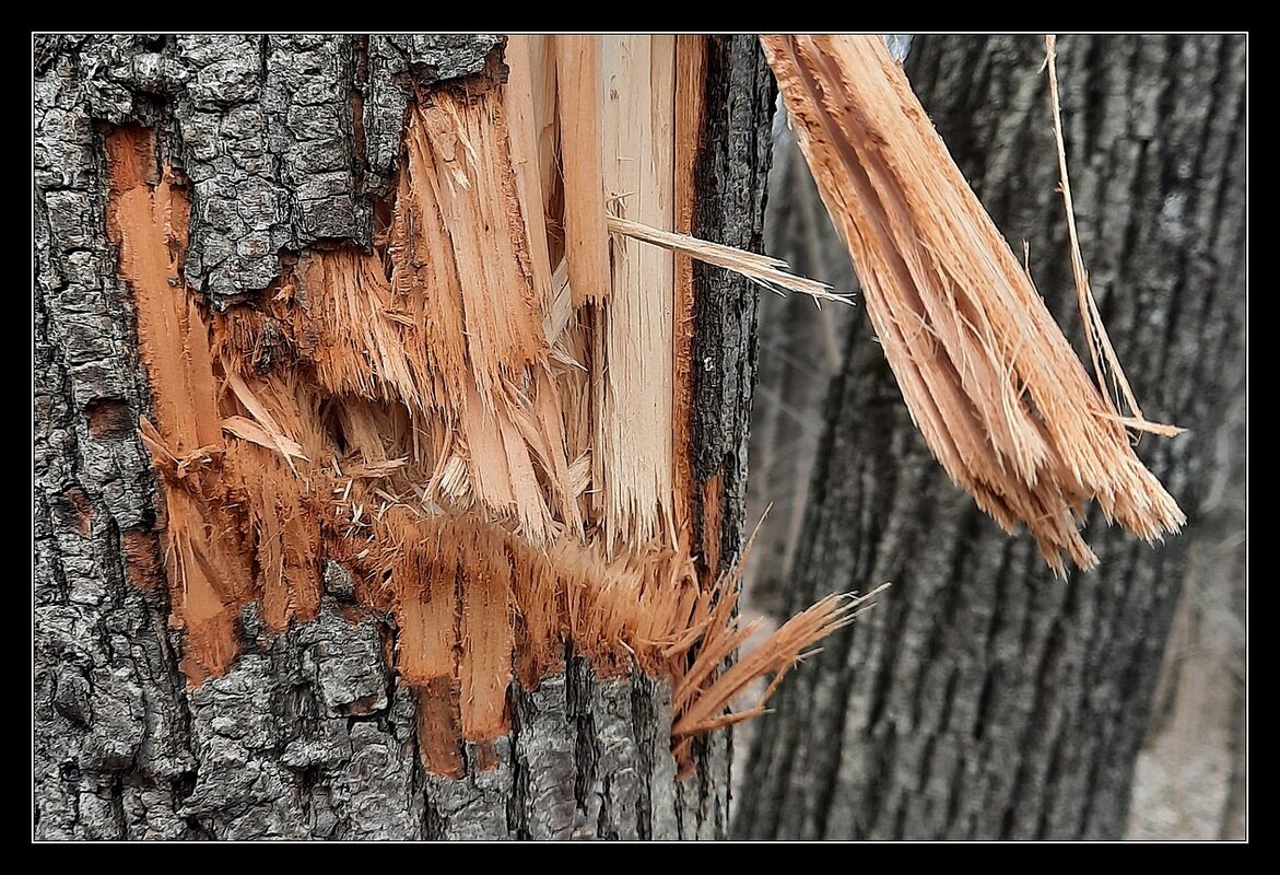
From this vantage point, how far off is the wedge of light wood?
The depth is 17.8 in.
